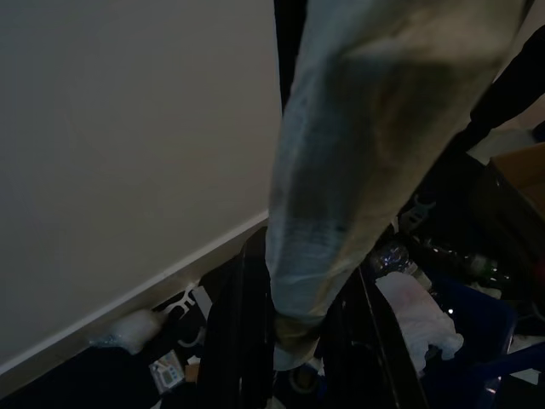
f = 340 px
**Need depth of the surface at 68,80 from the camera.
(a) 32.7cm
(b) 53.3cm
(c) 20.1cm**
a

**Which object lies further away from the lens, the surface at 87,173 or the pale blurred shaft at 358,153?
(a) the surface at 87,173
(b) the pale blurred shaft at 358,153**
a

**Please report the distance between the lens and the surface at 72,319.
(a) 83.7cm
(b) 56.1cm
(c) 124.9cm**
b

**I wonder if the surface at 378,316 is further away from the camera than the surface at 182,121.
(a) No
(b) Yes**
a

